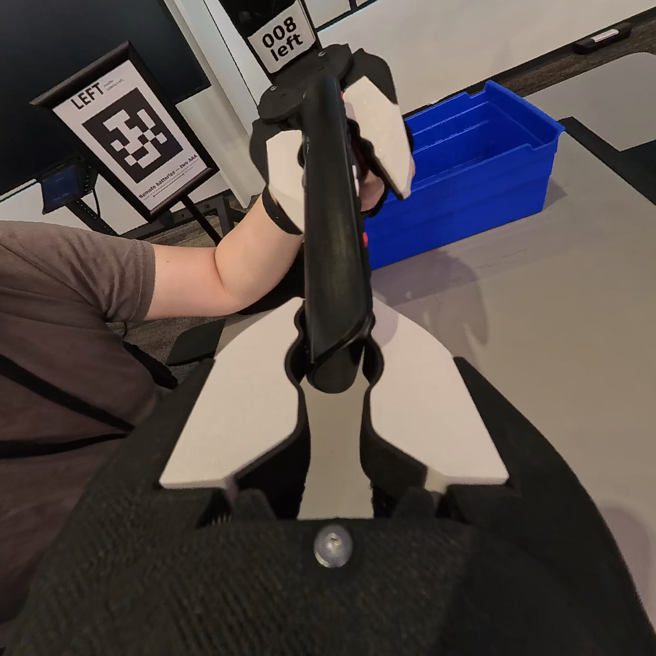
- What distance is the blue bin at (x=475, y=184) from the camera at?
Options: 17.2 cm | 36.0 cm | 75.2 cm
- 36.0 cm
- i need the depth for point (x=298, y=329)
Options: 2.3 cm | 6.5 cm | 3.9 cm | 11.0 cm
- 11.0 cm
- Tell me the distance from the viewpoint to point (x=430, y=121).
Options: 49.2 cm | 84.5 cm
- 49.2 cm
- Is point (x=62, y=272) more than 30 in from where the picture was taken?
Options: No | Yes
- No
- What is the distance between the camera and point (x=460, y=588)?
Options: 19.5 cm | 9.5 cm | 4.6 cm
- 4.6 cm
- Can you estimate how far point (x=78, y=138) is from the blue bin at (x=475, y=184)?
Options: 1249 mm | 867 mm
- 867 mm
